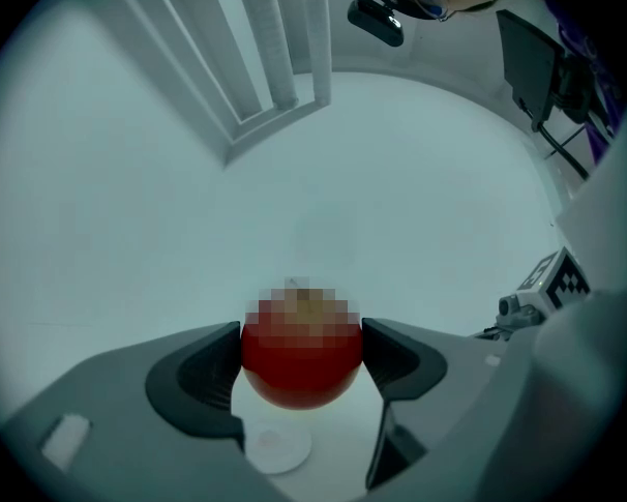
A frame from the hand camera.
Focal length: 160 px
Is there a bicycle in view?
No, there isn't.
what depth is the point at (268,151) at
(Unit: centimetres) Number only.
65.1
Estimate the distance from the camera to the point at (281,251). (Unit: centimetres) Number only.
55.6
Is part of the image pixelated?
Yes, part of it is.
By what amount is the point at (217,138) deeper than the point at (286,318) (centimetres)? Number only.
49.6
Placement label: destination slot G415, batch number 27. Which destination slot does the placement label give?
The label gives destination slot G415.
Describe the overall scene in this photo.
A wide-angle view looks past a gripper holding a round red object with a pixelated top over a pale, smooth surface. Light-coloured bars rise at the upper left, while dark equipment with a cable is at the upper right. A block with a black-and-white square pattern sits on the right side.
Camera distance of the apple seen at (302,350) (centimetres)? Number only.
5.7
